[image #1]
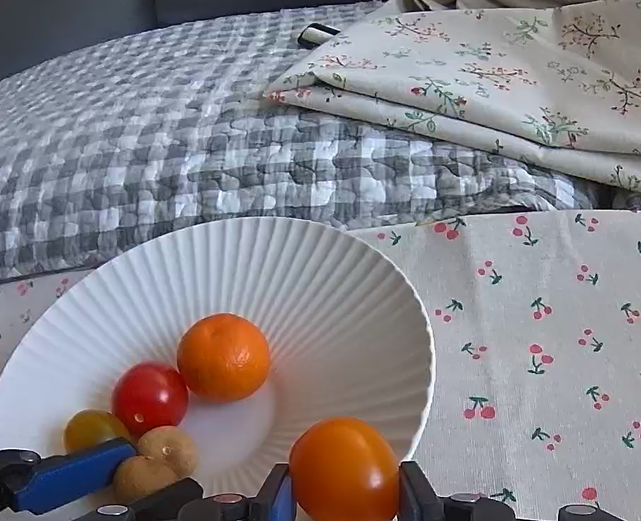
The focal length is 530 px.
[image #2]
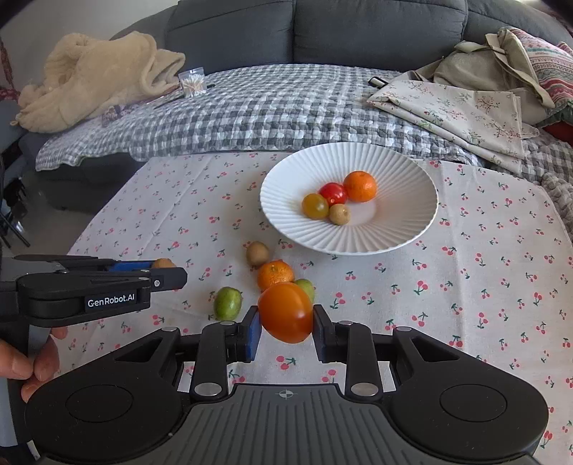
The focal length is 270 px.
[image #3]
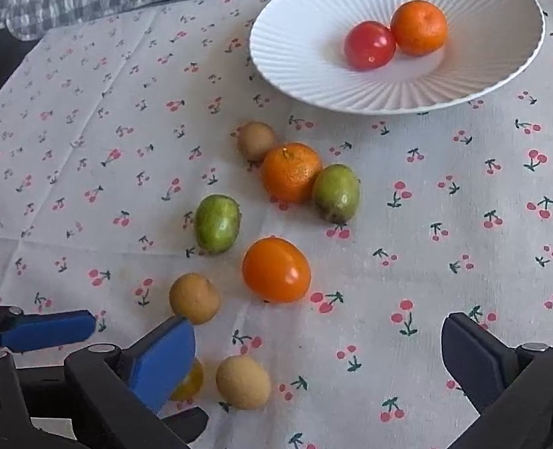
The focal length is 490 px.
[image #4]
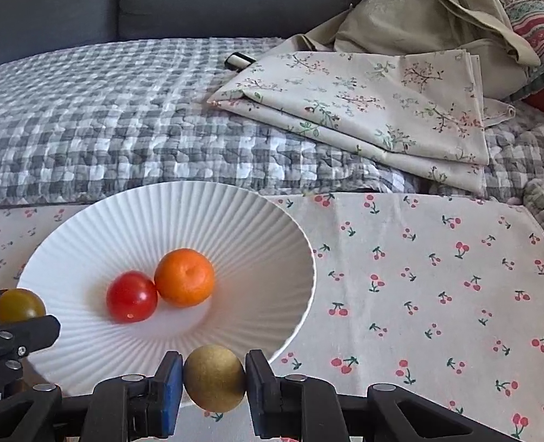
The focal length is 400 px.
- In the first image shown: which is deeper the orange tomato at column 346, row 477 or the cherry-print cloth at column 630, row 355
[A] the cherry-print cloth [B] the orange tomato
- A
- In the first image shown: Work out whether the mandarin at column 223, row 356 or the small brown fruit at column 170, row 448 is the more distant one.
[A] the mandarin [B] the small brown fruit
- A
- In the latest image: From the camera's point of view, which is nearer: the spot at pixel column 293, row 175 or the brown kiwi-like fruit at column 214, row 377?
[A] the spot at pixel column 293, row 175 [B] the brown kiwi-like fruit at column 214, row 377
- B
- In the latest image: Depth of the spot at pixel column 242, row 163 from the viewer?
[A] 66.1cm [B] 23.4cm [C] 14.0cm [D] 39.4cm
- D
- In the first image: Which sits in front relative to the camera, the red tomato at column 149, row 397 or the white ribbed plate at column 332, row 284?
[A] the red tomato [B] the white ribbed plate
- A
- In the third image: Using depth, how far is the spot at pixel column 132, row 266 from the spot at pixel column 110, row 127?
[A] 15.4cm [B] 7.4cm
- A
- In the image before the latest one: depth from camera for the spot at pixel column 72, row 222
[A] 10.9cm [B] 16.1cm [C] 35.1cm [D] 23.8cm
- C
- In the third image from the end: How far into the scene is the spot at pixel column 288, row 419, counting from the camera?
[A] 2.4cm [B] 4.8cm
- B
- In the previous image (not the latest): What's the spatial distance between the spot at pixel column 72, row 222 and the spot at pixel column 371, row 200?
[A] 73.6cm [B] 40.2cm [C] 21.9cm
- C
